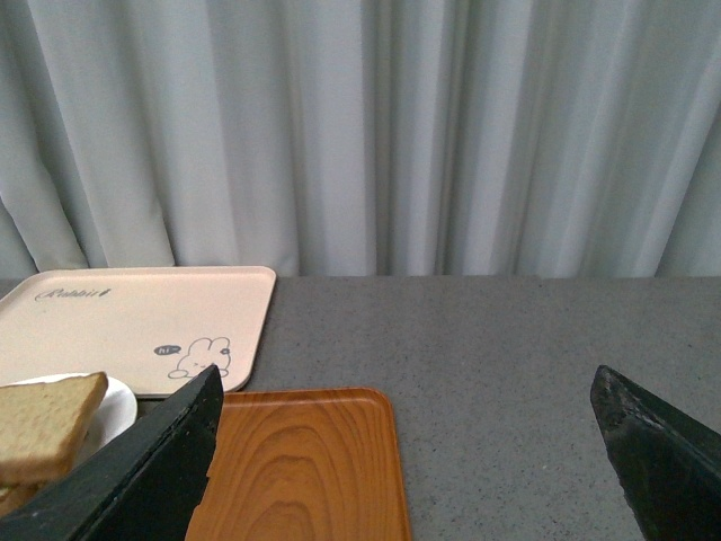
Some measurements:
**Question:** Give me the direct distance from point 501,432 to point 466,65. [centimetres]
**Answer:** Somewhere around 46.0 cm.

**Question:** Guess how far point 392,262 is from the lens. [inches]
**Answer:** The depth is 28.7 in.

